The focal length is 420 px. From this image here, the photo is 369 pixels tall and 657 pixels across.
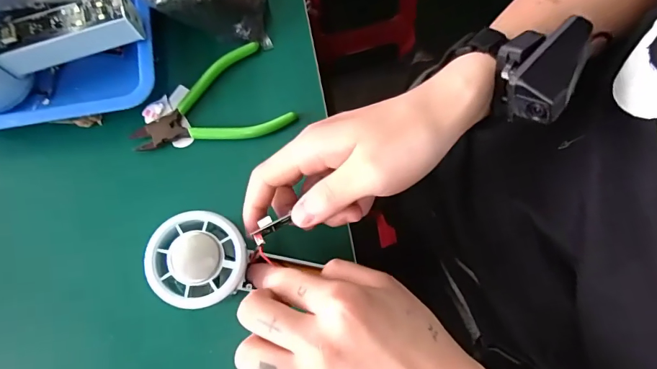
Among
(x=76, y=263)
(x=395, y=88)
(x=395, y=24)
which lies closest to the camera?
(x=76, y=263)

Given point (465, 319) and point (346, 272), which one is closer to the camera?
point (346, 272)

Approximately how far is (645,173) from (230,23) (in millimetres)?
314

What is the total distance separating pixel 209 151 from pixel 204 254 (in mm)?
104

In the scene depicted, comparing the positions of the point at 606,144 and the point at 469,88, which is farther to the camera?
the point at 606,144

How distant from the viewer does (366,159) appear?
23.1 cm

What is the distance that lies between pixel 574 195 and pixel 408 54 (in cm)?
86.4

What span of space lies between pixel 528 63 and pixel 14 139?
0.381 m

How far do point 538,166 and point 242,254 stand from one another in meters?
0.223

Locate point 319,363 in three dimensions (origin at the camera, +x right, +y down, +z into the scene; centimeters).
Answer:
(-0.5, 9.0, 21.2)

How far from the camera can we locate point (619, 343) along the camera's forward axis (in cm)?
28.6

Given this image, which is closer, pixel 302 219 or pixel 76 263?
pixel 302 219

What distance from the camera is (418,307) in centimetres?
24.1

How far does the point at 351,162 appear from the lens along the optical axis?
23.5 centimetres

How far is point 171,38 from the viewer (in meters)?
0.402

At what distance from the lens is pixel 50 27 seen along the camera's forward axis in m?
0.296

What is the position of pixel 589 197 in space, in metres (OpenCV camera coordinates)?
(0.180, 0.009, 0.290)

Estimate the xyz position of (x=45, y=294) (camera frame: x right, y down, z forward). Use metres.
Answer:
(-0.215, 0.083, 0.318)

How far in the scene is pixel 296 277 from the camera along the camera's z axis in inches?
9.61

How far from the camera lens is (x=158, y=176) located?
32.1cm

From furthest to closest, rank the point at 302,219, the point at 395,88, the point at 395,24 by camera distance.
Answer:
the point at 395,24 > the point at 395,88 > the point at 302,219

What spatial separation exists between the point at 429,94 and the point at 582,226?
0.152m

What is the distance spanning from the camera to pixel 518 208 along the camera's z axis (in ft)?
1.069
